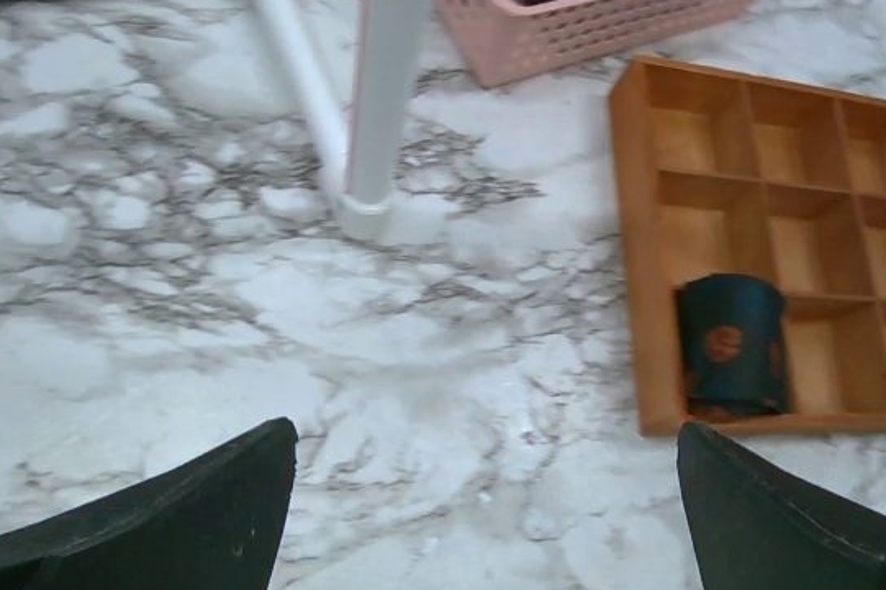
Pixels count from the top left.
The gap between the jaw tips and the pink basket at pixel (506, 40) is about 0.339m.
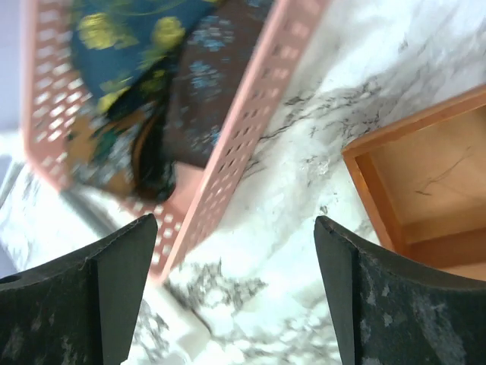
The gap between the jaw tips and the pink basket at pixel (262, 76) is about 0.088m.
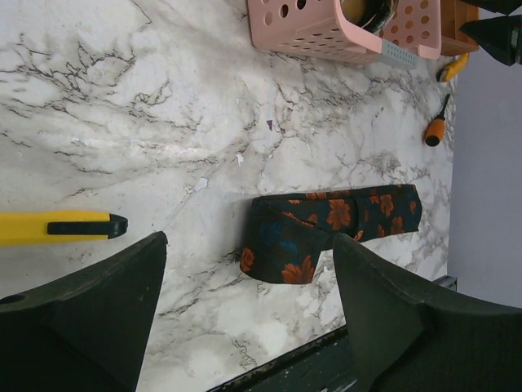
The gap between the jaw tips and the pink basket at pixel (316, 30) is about 0.155m.
